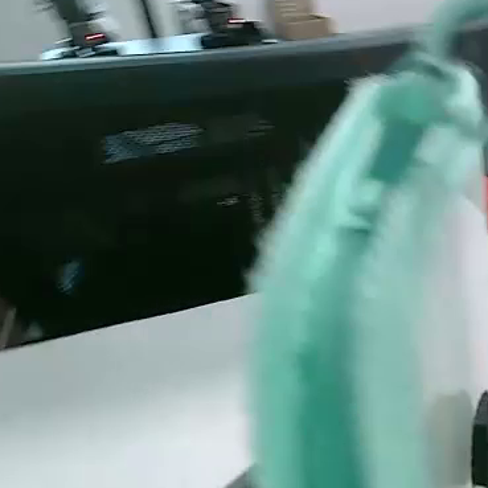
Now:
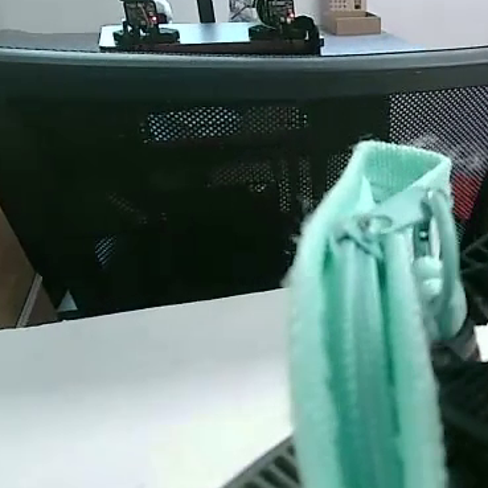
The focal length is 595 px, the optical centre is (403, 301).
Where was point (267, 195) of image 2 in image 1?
[244, 206]
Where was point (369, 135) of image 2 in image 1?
hidden
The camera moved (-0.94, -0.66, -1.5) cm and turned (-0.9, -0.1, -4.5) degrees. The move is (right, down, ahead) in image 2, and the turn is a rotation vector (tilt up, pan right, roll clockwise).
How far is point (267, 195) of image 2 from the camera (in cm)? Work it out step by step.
Match in image 1: (244, 206)
Lens distortion: small
Without the rotation = (244, 206) rotated by (0.9, 0.1, 4.5) degrees = (253, 184)
Parallax in x = 253 - 267 = -14 px
Pixels from centre = 253 - 403 = -150 px
Depth = (focal length × move right - pixels from centre × move ahead) / parallax = (595 × (-0.94) - (-150) × (-1.5)) / (-14) = (-559.3 - 225) / (-14) = -784.3 / (-14) = 56.0 cm
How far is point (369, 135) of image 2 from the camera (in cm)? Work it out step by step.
Match in image 1: hidden, so can't triangulate
Depth by eye ≈ 53.7 cm
